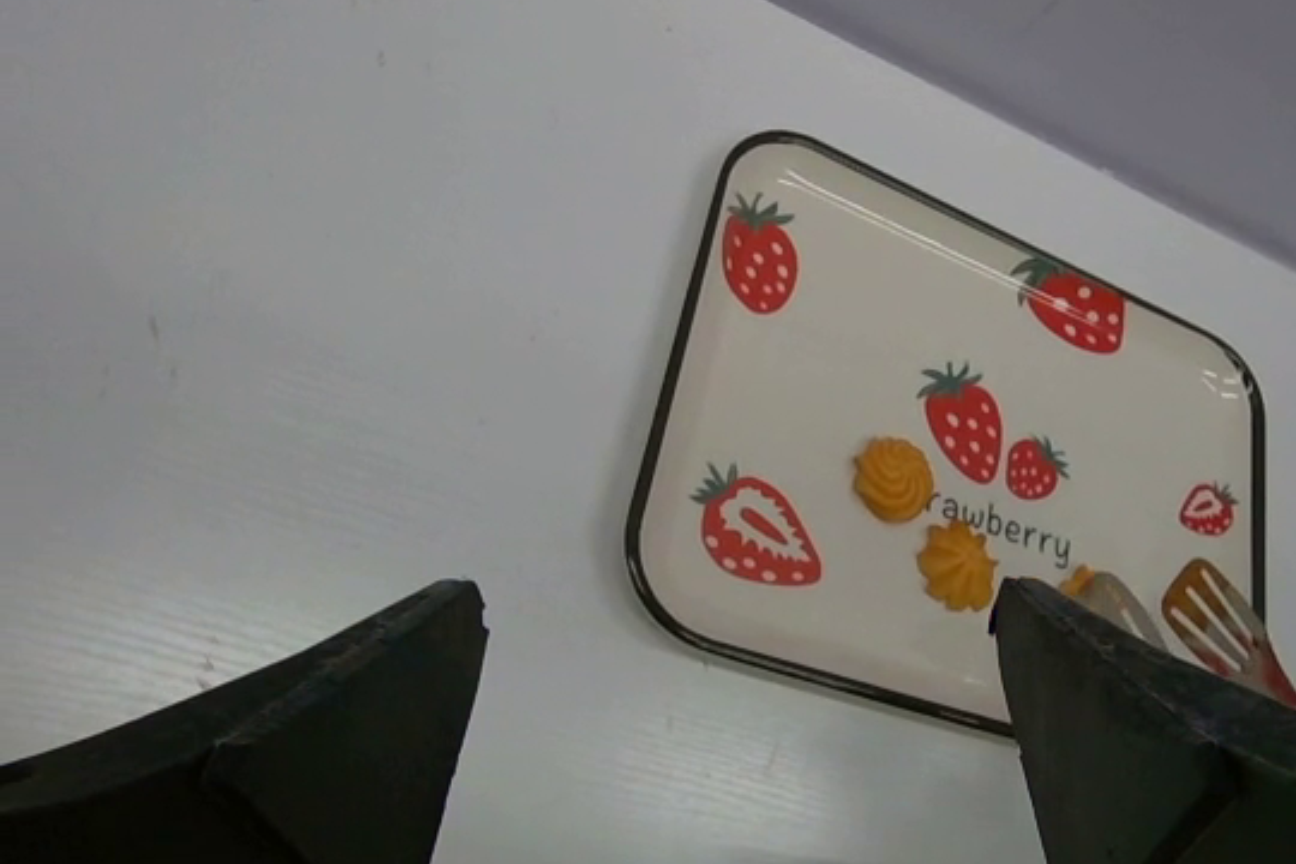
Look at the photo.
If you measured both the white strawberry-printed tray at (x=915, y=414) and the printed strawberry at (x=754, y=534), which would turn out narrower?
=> the printed strawberry
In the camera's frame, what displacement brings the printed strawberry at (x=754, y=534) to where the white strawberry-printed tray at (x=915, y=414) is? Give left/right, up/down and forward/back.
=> 7.8 centimetres right; 5.7 centimetres up; 5.5 centimetres forward
